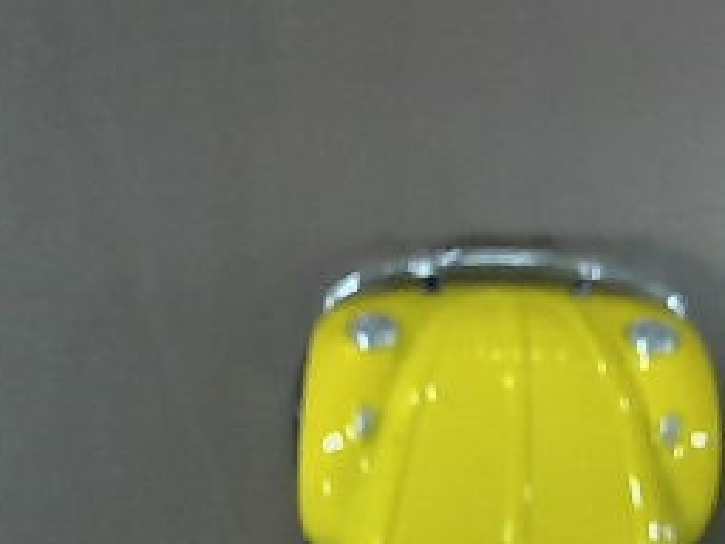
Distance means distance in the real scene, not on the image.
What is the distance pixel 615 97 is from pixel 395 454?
5.3cm

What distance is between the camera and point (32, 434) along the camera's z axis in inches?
6.38

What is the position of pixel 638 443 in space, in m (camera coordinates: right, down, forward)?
(0.031, 0.019, 0.145)

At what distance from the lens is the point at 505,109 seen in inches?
6.37

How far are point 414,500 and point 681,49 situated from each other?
0.065m

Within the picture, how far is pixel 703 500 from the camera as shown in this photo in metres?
0.151

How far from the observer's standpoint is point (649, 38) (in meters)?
0.162

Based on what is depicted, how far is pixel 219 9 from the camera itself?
0.159 meters

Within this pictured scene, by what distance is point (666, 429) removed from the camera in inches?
5.85

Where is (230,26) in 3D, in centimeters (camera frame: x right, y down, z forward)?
(-1.6, -2.9, 15.9)

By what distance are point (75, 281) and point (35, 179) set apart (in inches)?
0.51

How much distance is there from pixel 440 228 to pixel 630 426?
0.035 meters

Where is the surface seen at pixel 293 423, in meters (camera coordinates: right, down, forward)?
(-0.009, 0.019, 0.164)

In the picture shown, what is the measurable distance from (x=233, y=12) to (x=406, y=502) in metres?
0.062

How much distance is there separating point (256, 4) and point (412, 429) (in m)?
0.055

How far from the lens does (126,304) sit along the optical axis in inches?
6.35

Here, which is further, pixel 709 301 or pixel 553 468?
pixel 709 301

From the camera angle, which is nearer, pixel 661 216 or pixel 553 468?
pixel 553 468

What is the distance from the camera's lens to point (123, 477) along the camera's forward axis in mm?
163

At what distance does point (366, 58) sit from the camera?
160 mm
